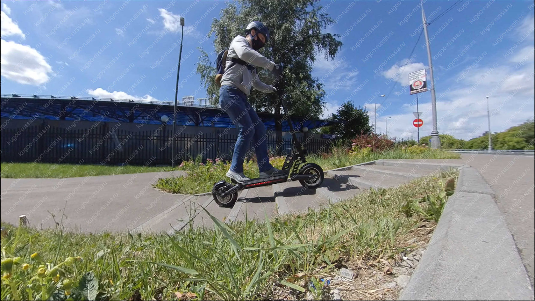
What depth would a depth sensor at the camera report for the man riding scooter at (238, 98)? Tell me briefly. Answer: Roughly 2.7m.
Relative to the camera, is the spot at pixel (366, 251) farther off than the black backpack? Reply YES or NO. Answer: NO
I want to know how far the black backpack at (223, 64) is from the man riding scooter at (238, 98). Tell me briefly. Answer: 0.5m or so.
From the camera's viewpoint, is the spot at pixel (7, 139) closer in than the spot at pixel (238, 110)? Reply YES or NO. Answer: YES
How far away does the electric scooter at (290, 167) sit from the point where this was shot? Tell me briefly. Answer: Maybe 3.0m.
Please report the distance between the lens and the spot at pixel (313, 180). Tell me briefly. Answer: Depth: 3.0m.
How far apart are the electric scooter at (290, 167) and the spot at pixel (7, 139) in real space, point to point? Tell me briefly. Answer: 2.3m or so.
